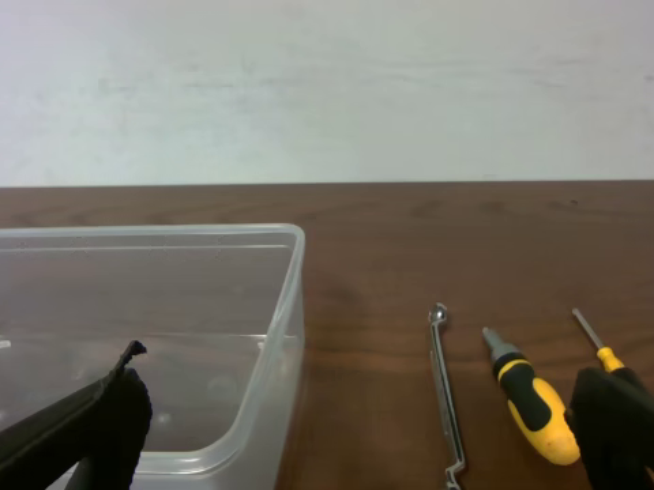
- Suppose a leash fixed at the camera lets a toy go as far as the black-and-yellow screwdriver near (537,406) at most. Could the toy get to the silver wrench near (439,312)?
A: yes B: no
- B
- With y pointing up, when moving the mouse from the black-and-yellow screwdriver near (537,406) to the silver wrench near (439,312), is the vertical offset positive or negative?
A: positive B: negative
- A
- Is the pixel column number of the black-and-yellow screwdriver near (537,406) higher than that of the image's centre column?
A: yes B: no
- A
- Moving straight from the camera at a steady speed, which of the silver wrench near (439,312) or the black-and-yellow screwdriver near (537,406) would be reached sooner?
A: the silver wrench B: the black-and-yellow screwdriver
- B
- If the right half of the photo were blacked out, could you still see the black-and-yellow screwdriver near (537,406)?
A: no B: yes
- A
- Hit the silver wrench near (439,312) sideways toward the nearest side edge of the frame. Which way is that, right or left?
A: left B: right
- B
